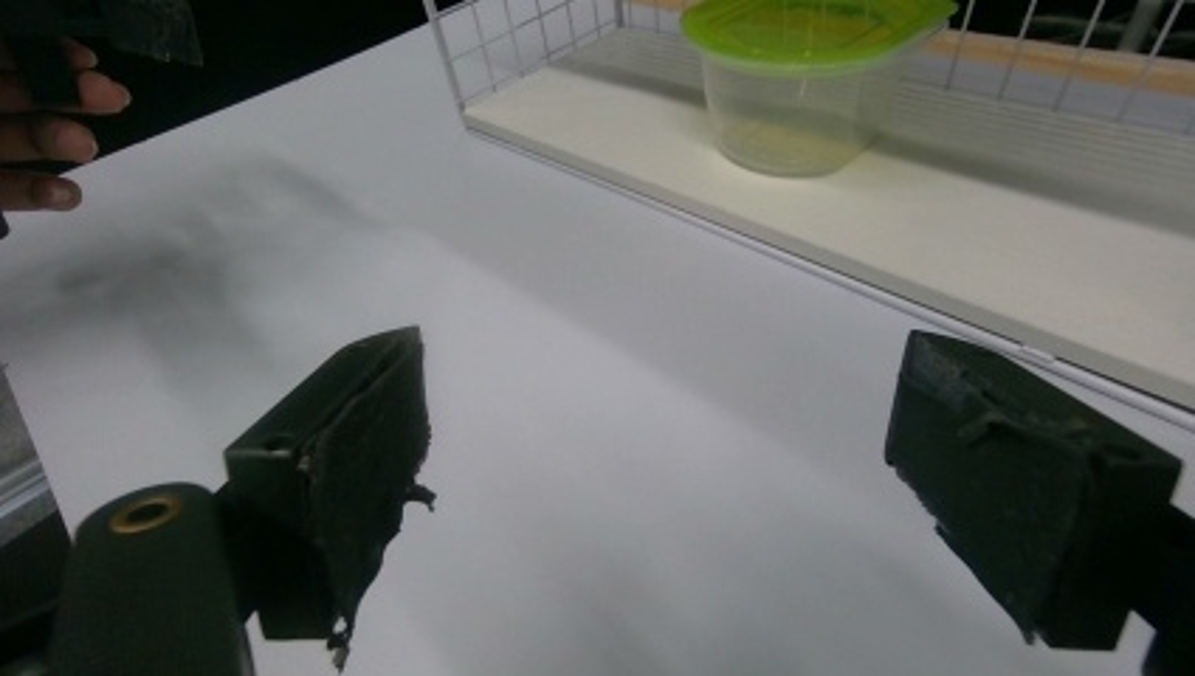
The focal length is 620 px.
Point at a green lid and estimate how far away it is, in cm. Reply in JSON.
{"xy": [773, 35], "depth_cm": 26.6}
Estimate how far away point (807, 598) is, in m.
0.169
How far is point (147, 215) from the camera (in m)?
0.378
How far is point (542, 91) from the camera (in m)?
0.393
